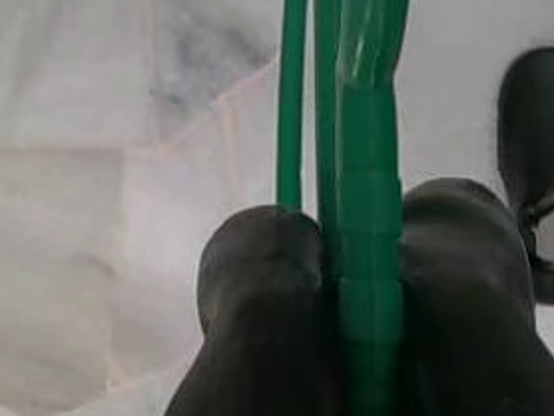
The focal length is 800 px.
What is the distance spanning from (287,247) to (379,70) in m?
0.019

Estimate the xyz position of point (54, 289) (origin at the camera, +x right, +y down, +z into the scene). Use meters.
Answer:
(-0.187, 0.069, 0.670)

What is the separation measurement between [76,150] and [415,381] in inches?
23.77

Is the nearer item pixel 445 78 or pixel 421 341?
pixel 421 341

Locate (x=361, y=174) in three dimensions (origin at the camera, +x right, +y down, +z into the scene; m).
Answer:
(0.008, -0.003, 0.075)

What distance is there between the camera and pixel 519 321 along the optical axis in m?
0.070

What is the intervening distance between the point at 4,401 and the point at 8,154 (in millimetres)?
220

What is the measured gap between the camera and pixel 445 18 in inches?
22.88

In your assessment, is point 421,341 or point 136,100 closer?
point 421,341

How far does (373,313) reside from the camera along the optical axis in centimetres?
7.1

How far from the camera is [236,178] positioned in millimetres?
626

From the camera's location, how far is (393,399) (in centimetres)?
6.7

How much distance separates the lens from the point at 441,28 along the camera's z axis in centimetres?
58.3

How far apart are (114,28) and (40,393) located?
1.047 ft

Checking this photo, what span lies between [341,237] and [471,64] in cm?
53.9

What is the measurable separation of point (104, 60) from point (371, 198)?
577 millimetres

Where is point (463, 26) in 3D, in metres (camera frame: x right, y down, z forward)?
(0.137, -0.133, 0.581)

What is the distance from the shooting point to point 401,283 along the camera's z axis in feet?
0.242

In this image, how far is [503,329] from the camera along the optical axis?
0.223 feet

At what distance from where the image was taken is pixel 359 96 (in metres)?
0.075
